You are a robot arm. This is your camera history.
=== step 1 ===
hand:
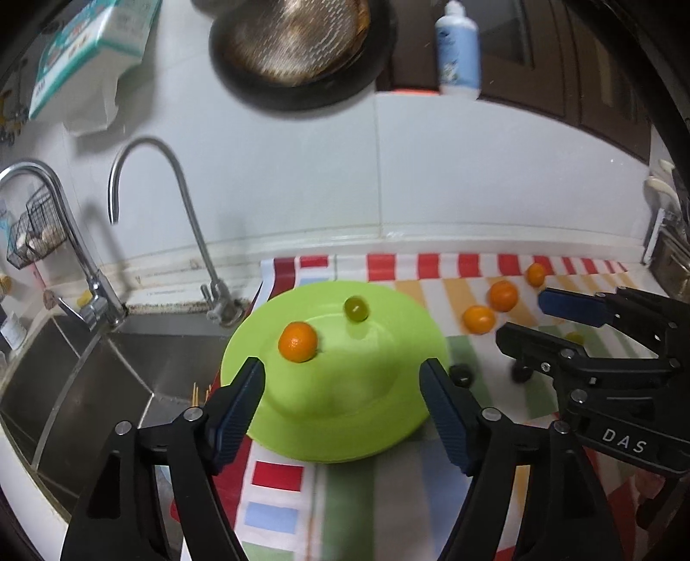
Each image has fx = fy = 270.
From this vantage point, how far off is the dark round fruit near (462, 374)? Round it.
20 centimeters
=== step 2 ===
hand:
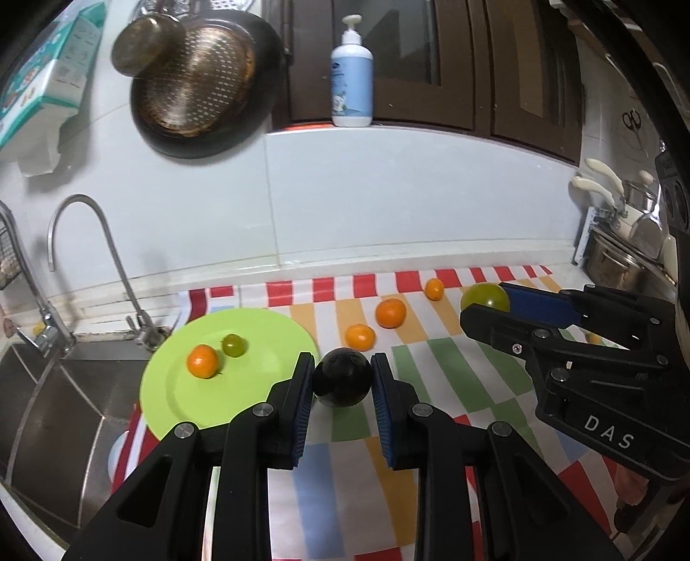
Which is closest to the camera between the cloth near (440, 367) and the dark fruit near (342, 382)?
the dark fruit
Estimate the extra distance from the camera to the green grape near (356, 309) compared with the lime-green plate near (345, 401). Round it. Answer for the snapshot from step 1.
7 centimeters
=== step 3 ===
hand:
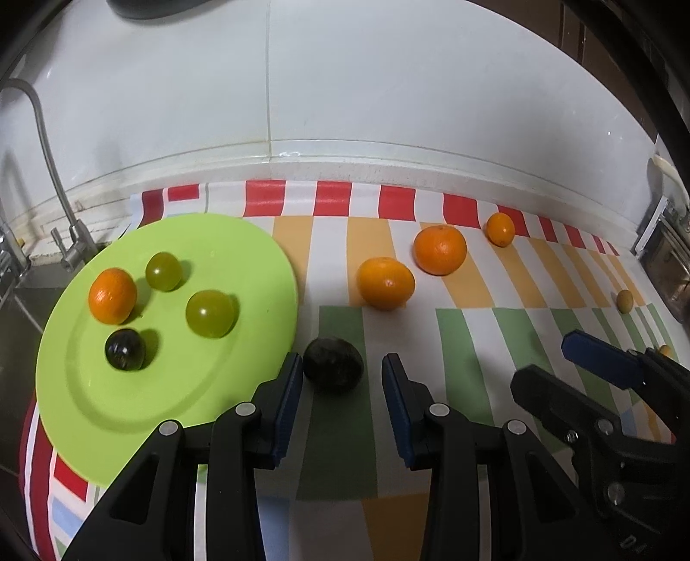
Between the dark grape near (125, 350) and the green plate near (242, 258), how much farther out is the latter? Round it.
7 centimeters
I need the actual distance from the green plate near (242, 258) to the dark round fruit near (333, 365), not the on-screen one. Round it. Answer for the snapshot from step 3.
11 centimeters
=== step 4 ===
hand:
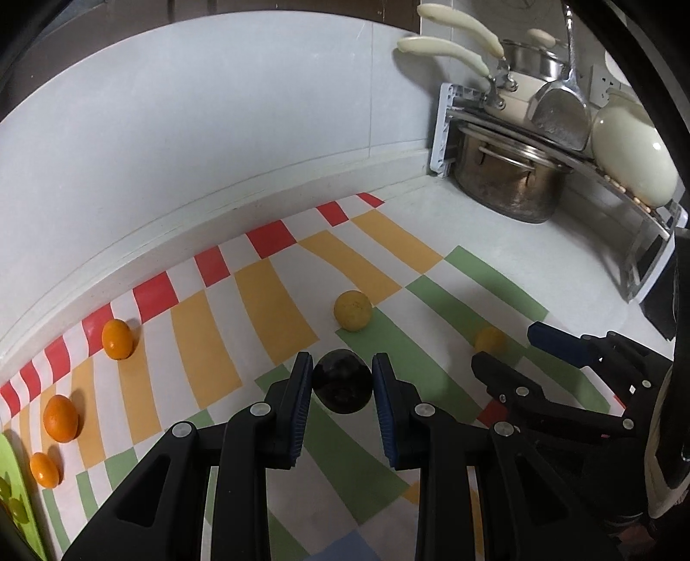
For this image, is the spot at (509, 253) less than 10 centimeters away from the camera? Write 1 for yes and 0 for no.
0
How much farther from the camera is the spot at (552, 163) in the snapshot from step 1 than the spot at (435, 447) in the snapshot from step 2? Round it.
22 centimeters
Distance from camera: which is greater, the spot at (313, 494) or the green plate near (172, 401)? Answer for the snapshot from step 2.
the green plate near (172, 401)
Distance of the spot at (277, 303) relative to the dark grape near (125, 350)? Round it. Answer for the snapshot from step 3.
10 centimeters
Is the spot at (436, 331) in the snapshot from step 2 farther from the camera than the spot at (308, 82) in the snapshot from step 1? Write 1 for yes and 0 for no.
1
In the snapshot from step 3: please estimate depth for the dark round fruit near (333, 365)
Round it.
12 centimeters
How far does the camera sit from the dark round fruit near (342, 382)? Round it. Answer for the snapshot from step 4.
11 centimeters
